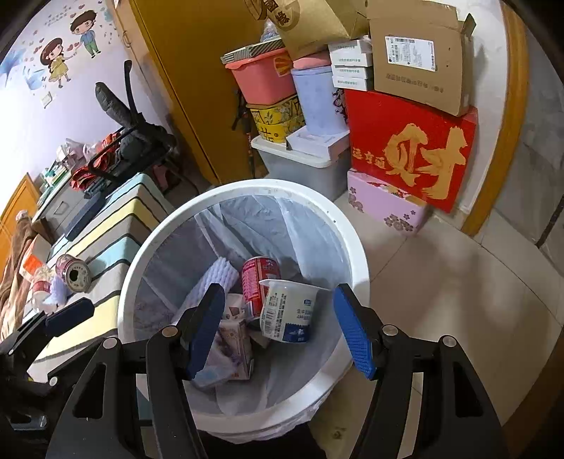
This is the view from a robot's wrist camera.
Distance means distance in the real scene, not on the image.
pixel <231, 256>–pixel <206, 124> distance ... 71 centimetres.
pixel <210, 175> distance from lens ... 98 centimetres.
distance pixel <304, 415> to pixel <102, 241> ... 38 centimetres.
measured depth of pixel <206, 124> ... 77 centimetres.
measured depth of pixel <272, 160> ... 91 centimetres.
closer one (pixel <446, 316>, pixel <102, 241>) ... Pixel <102, 241>.
